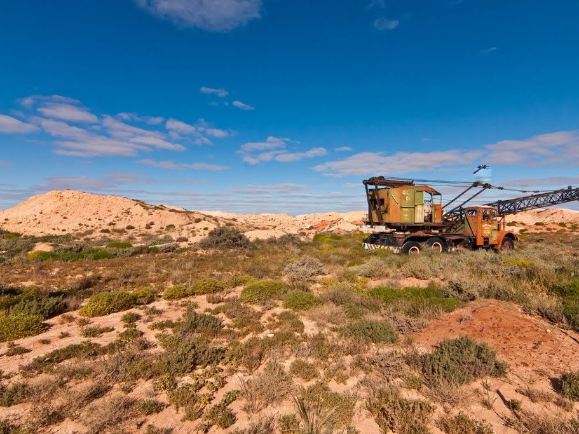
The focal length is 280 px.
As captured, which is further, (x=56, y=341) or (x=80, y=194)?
(x=80, y=194)

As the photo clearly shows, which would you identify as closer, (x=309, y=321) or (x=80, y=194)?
(x=309, y=321)

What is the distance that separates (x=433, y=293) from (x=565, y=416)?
502 centimetres

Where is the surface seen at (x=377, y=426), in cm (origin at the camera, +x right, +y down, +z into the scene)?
(119, 282, 382)

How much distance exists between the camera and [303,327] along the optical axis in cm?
710

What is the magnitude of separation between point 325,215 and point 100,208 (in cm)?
5039

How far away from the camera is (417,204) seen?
1748cm

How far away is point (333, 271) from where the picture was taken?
13.1 meters

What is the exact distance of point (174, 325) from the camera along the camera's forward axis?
24.1ft

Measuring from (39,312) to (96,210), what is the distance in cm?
3955

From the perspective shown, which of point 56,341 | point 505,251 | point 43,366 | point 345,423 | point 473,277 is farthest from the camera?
point 505,251

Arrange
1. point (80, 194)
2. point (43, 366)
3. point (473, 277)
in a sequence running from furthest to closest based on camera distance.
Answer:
point (80, 194)
point (473, 277)
point (43, 366)

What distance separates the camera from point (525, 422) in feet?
12.1

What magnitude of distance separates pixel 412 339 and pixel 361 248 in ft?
46.4

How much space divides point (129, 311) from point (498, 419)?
9038mm

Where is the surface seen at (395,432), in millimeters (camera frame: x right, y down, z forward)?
(1382, 2824, 3721)

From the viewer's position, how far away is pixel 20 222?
36308 mm

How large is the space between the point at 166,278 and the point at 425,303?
10205 mm

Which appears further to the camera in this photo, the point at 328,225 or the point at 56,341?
the point at 328,225

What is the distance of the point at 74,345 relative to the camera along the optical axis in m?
5.92

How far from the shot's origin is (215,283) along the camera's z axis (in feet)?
35.1

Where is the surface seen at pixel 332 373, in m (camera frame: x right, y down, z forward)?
(0.76, 2.76, 5.00)

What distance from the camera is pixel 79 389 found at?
4472 millimetres
